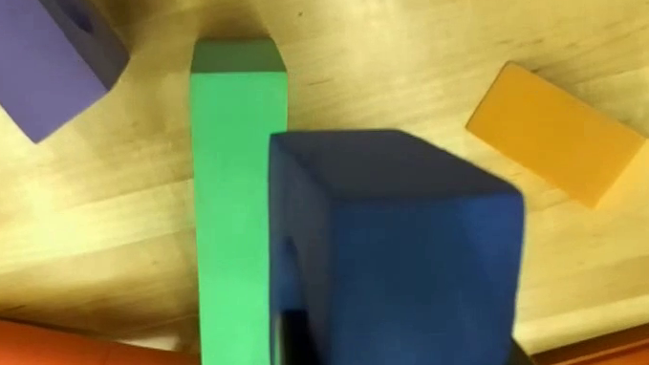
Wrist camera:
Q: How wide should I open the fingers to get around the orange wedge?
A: Approximately 0.038 metres
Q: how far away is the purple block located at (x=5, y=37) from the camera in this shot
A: Approximately 0.247 metres
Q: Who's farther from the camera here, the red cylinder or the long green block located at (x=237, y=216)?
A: The red cylinder
